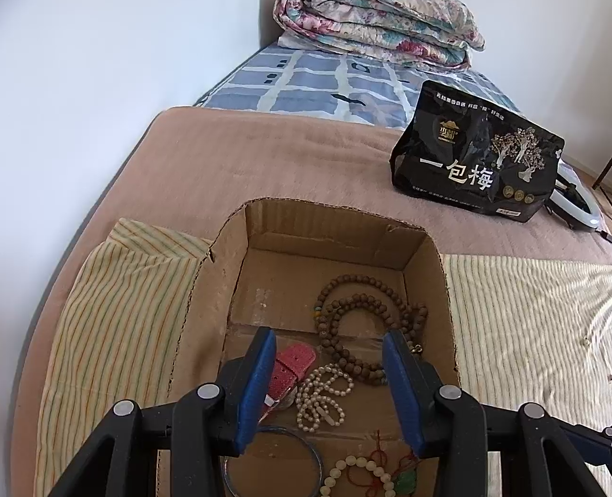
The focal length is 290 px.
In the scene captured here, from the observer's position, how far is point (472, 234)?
1.091ft

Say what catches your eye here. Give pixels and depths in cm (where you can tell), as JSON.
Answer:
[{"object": "small pearl strand", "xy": [323, 397]}, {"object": "green pendant", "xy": [402, 480], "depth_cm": 15.6}, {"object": "black snack bag", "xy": [476, 151], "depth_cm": 31.1}, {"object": "cream bead bracelet", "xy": [357, 494]}, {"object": "striped cloth", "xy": [540, 323], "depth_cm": 25.2}, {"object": "long brown bead string", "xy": [364, 327]}]

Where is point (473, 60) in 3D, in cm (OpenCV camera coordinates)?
(84.8, -100.6, 111.8)

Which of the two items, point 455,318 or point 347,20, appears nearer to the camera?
point 455,318

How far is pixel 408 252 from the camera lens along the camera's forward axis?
257mm

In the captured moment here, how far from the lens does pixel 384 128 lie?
46.8cm

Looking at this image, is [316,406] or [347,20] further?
[347,20]

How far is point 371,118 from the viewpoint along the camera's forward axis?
514 mm

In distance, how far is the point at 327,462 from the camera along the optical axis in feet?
0.55

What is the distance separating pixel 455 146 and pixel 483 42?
2.890 feet

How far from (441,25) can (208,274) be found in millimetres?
1054

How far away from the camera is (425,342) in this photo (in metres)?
0.21

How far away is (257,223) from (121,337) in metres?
0.16

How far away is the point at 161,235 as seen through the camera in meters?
0.28

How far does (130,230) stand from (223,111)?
28.1 cm

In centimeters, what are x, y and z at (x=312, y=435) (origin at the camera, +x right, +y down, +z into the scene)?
(0.3, 13.5, 18.1)

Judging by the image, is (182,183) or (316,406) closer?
(316,406)

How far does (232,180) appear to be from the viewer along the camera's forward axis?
0.35 m
